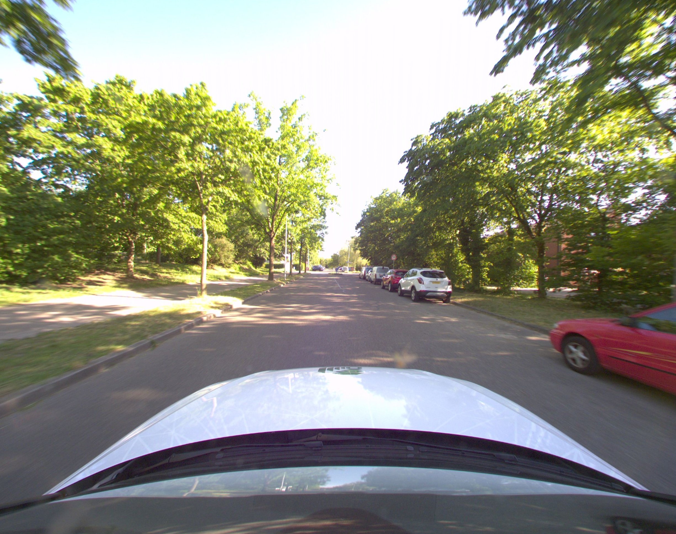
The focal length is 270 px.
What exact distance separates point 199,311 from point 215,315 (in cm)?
47

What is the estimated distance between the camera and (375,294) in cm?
1574

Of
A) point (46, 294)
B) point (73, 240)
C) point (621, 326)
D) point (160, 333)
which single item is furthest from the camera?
point (73, 240)

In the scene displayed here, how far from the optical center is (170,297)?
11490mm

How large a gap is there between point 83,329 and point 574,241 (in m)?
14.9

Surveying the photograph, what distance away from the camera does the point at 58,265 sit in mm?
11499

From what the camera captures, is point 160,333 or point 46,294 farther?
point 46,294

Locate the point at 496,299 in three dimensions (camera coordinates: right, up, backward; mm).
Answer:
(7432, -1504, -12631)

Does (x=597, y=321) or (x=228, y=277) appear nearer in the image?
(x=597, y=321)

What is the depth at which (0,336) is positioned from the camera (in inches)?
202

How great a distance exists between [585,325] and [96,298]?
46.4 feet

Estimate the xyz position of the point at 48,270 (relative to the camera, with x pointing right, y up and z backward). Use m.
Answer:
(-12.45, -0.15, -11.45)

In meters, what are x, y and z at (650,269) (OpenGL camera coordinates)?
(8.53, -0.07, -7.39)

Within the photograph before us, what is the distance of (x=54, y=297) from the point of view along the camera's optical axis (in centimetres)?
973

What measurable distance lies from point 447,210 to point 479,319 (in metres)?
7.09

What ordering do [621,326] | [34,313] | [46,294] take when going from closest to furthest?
[621,326] → [34,313] → [46,294]

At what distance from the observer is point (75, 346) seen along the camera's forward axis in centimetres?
457

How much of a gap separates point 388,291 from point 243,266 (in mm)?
24298

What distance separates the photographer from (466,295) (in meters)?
15.6

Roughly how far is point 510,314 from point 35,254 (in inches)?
728

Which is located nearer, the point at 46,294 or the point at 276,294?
the point at 46,294

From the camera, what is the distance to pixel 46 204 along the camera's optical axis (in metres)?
11.0

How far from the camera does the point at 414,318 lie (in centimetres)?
830
